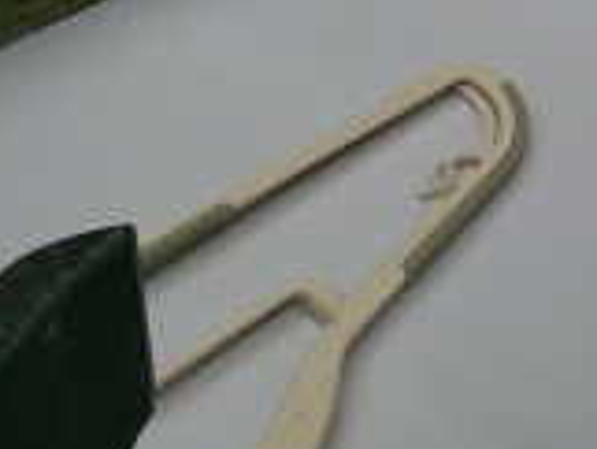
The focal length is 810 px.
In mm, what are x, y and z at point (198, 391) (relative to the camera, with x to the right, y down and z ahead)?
(-31, 53, 270)

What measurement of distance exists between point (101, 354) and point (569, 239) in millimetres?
230

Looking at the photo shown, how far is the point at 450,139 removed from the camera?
339 mm

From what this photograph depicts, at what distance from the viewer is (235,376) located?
27.1cm

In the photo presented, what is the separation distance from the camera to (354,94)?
377 mm

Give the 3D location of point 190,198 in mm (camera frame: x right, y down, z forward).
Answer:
(-42, -11, 343)

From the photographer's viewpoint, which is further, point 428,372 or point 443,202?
point 443,202

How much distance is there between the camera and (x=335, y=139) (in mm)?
348

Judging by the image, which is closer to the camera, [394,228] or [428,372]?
[428,372]

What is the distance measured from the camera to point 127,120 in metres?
0.394

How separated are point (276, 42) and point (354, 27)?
0.134 feet

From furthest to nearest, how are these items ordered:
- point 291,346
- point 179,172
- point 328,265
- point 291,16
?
point 291,16 > point 179,172 > point 328,265 > point 291,346

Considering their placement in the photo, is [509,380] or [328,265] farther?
[328,265]

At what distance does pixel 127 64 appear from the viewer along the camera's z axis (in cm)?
43.3

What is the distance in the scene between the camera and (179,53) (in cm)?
43.0

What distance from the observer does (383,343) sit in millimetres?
267

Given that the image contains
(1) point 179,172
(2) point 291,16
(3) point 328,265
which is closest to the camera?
(3) point 328,265

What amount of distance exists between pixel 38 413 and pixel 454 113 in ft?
0.980

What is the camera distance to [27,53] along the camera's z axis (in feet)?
1.508

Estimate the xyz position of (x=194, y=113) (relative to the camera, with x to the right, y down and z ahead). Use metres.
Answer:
(-0.046, -0.052, 0.388)

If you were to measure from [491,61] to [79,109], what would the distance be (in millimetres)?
198

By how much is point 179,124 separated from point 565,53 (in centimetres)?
18.3

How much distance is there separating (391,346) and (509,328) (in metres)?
0.040
